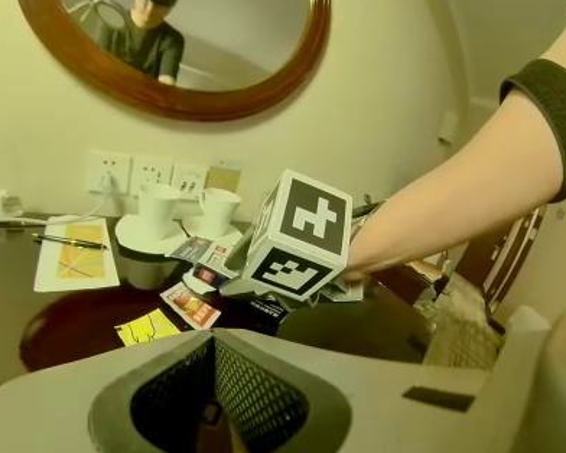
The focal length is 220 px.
At what distance from the camera does pixel (379, 225) appear in inches? Roughly is fine. Number only. 8
At what distance from the camera does pixel (301, 247) appear in inches? Roughly is fine. Number only. 6
At what distance from the camera does pixel (236, 111) appear in inches? Roughly is fine. Number only. 19
At what distance from the camera does pixel (234, 364) appear in inches? Roughly is fine. Number only. 3
At what distance from the camera does pixel (247, 28) appear in inches? Roughly is fine. Number only. 16
At what distance from the camera does pixel (263, 68) appear in inches? Roughly is fine. Number only. 19
Checking: how far is pixel (370, 306) from my camera right now in inches? Roughly is fine. Number only. 19
